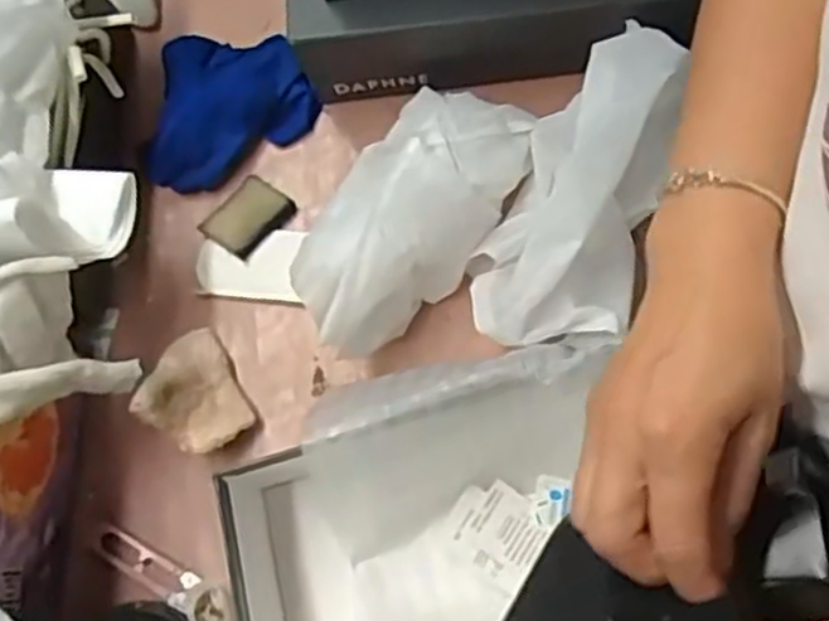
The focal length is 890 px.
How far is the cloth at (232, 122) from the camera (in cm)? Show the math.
Endpoints: (159, 114), (320, 114)
Real size ≈ 12.4 cm
Apparent size = 320 − 159 = 161 px
Depth = focal length × real size ÷ apparent size = 890 × 12.4 ÷ 161 = 68.5 cm
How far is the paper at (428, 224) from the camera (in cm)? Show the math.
Endpoints: (506, 105), (332, 354)
Real size ≈ 21.1 cm
Apparent size = √((506 − 332)² + (354 − 105)²) = 304 px
Depth = focal length × real size ÷ apparent size = 890 × 21.1 ÷ 304 = 61.8 cm
